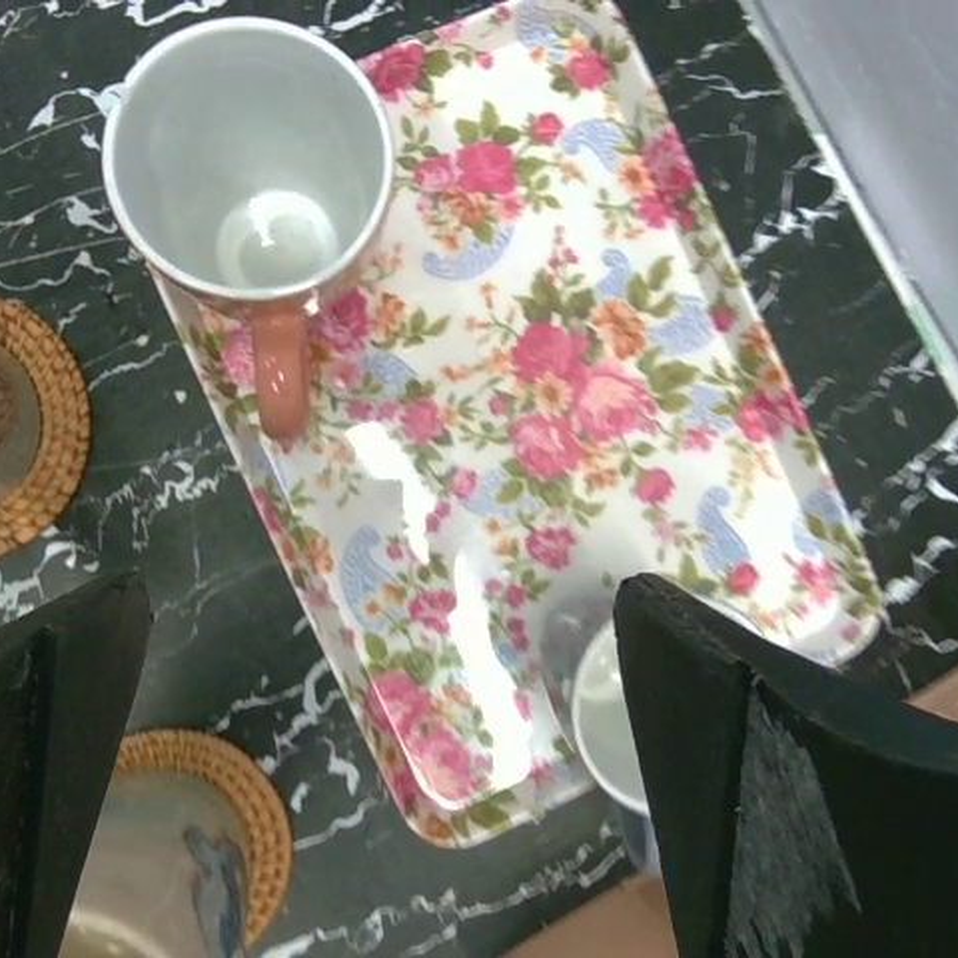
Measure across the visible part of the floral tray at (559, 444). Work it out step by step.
Physical span: about 21.3 cm
Edges: (266, 520), (749, 301)
Span in the image = sqrt((749 - 266)^2 + (520 - 301)^2) = 530 px
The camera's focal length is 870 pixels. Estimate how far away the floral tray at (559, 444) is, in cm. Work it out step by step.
Depth = focal length * physical span / span in the image = 870 * 21.3 / 530 = 35.0 cm
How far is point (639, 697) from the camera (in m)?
0.134
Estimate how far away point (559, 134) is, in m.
0.356
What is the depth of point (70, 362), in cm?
33.7
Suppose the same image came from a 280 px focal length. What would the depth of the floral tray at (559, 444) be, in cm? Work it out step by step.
Depth = focal length * physical span / span in the image = 280 * 21.3 / 530 = 11.3 cm
